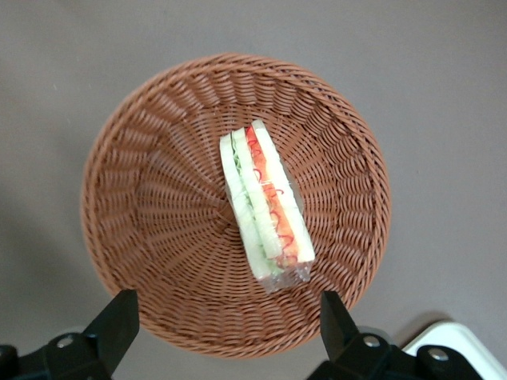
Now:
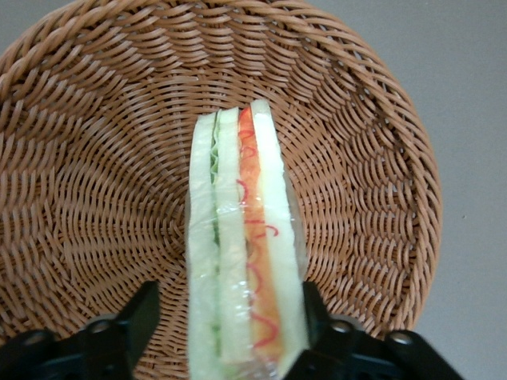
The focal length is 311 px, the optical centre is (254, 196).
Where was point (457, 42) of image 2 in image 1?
[385, 53]
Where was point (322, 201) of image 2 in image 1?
[311, 177]
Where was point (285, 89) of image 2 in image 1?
[272, 109]
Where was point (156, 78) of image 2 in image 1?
[188, 118]
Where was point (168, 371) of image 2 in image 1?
[228, 313]
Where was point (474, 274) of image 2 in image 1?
[436, 212]
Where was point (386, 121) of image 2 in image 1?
[338, 118]
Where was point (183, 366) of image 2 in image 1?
[238, 309]
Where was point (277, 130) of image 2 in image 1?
[272, 137]
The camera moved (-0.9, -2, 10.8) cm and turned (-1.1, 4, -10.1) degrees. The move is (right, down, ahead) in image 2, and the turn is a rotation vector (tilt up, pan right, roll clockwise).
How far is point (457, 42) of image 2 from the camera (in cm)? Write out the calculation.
Match in image 1: (385, 53)
Lens distortion: small
Corrected for the turn = (385, 53) rotated by (1.1, -4, 10.1) degrees = (384, 73)
Parallax in x = 384 − 457 = -73 px
Pixels from centre = 384 − 254 = 130 px
Depth = (focal length × move right − pixels from centre × move ahead) / parallax = (311 × (-0.9) − 130 × 10.8) / (-73) = (-279.9 − 1404) / (-73) = -1683.9 / (-73) = 23.1 cm
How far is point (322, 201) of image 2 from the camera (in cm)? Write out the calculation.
Match in image 1: (311, 177)
Lens distortion: small
Corrected for the turn = (311, 177) rotated by (1.1, -4, 10.1) degrees = (292, 180)
Parallax in x = 292 − 322 = -30 px
Pixels from centre = 292 − 254 = 38 px
Depth = (focal length × move right − pixels from centre × move ahead) / parallax = (311 × (-0.9) − 38 × 10.8) / (-30) = (-279.9 − 410.4) / (-30) = -690.3 / (-30) = 23.0 cm
